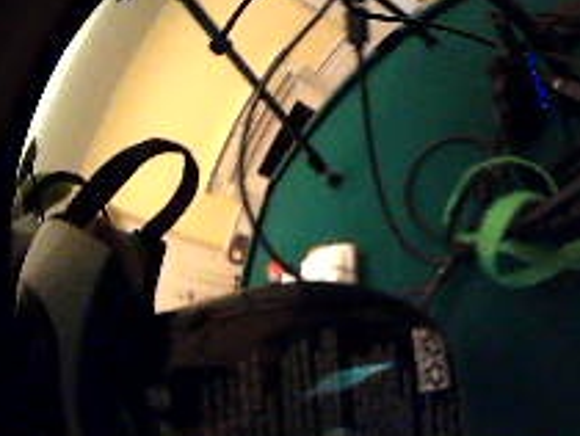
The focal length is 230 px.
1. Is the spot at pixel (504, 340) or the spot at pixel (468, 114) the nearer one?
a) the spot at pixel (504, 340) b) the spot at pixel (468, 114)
a)
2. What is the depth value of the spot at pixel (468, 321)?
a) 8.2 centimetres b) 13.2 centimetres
b)
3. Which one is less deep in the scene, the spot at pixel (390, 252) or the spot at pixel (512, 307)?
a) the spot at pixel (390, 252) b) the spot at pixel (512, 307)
b)
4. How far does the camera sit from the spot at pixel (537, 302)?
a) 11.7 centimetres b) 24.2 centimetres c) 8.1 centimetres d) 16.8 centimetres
c)
